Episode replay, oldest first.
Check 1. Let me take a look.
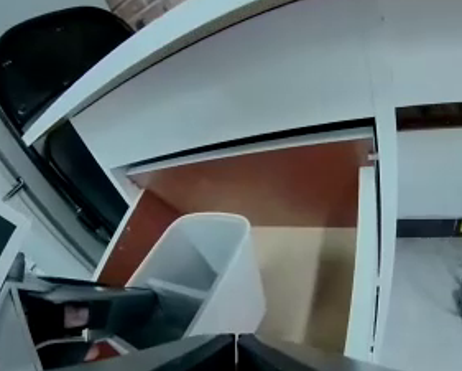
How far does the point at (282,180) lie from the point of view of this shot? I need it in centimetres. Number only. 23.7
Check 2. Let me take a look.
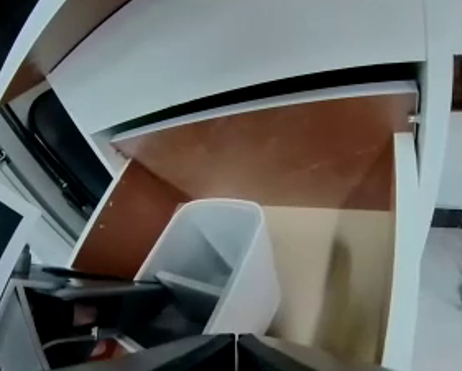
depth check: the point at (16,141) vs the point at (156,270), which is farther point at (16,141)
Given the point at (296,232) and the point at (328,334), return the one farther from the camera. point at (296,232)
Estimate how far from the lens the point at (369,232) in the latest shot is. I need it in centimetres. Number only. 21.0
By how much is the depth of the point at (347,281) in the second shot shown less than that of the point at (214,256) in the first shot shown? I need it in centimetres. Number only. 3.4
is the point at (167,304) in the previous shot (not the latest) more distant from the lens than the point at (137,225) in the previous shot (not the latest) no
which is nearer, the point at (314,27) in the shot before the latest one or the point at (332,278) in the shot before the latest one point at (314,27) in the shot before the latest one
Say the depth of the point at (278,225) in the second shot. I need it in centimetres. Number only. 26.2
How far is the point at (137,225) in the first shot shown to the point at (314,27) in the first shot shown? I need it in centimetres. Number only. 29.7
